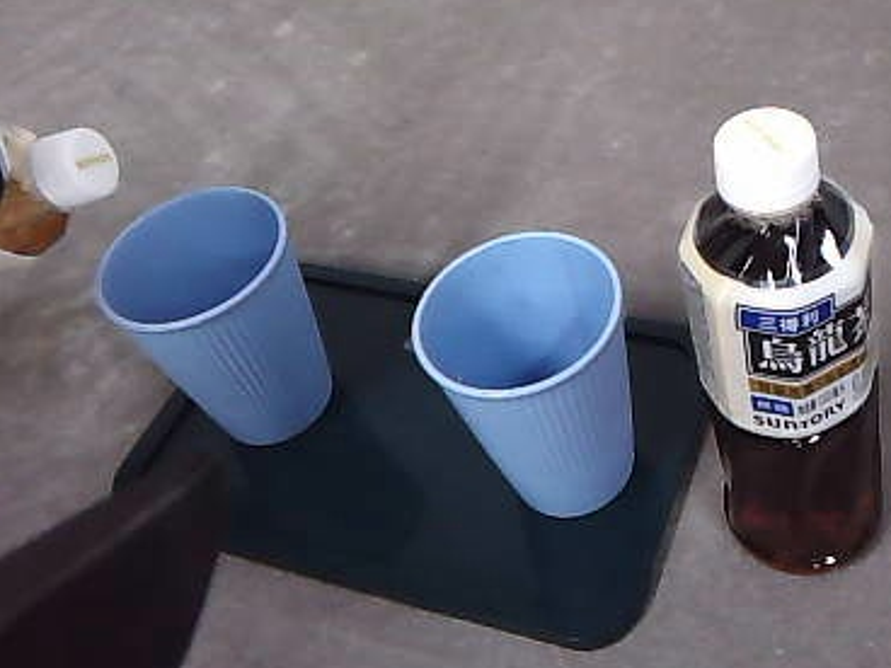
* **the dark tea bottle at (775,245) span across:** 6 centimetres
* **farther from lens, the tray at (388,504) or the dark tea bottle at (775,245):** The tray
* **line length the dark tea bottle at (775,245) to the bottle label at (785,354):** 4 centimetres
